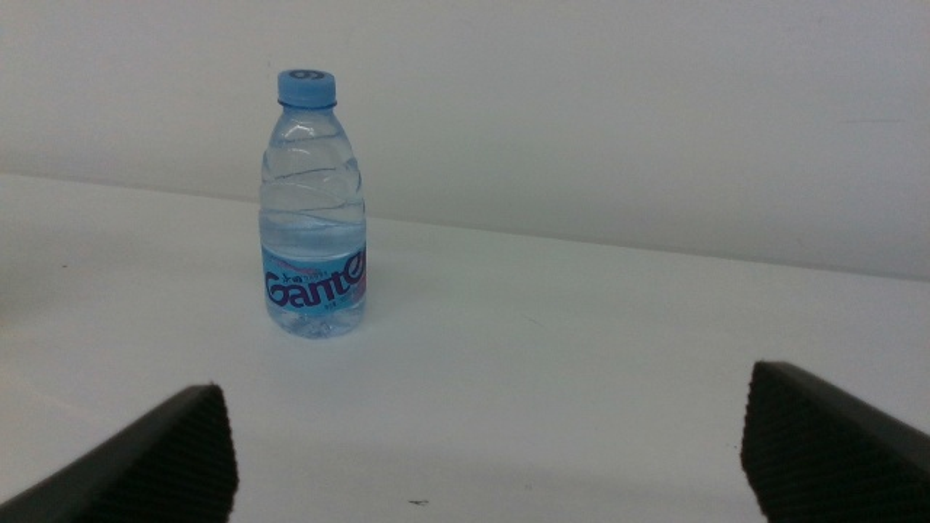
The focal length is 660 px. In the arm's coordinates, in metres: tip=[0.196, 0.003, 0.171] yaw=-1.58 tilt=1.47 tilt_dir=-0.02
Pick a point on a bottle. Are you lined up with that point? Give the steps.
Bottle: at (311, 215)
Going straight down, the gripper lands: below the picture
Gap right in the picture ~ -0.088 m
Gap up in the picture ~ 0.266 m
Picture right, in the arm's axes = (cos(yaw), sin(yaw)) = (cos(-1.58), sin(-1.58)) = (-0.009, -1.000)
Picture up, in the arm's axes = (-sin(yaw), cos(yaw)) = (1.000, -0.009)
Move = gap right * picture right + gap up * picture up = -0.088 * (-0.009, -1.000) + 0.266 * (1.000, -0.009) = (0.267, 0.086) m
Goal = tip + move = (0.196, 0.003) + (0.267, 0.086) = (0.463, 0.089) m
Distance to move = sqrt(0.267**2 + 0.086**2) = 0.281 m
Lined up (within 0.02 m)? 0.281 >= 0.02, so no
